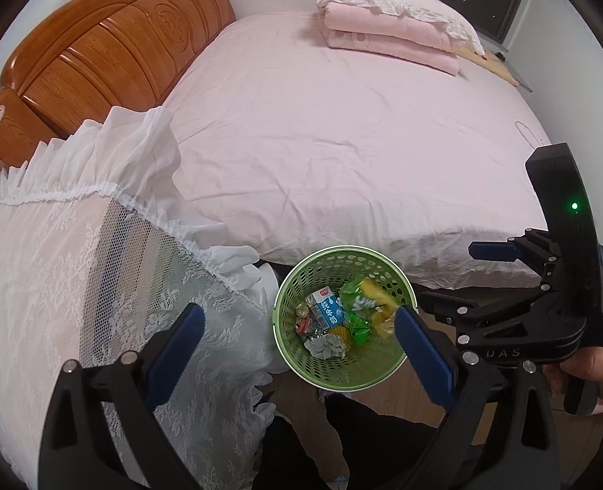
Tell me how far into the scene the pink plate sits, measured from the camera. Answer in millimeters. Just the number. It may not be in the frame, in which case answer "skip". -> skip
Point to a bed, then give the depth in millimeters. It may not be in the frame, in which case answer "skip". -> (343, 145), 564mm
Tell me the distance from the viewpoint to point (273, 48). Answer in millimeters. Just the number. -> 770
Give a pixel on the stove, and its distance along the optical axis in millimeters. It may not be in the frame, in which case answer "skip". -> skip
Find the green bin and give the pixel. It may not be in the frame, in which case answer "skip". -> (282, 324)
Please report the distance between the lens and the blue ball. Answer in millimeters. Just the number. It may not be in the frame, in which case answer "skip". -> skip
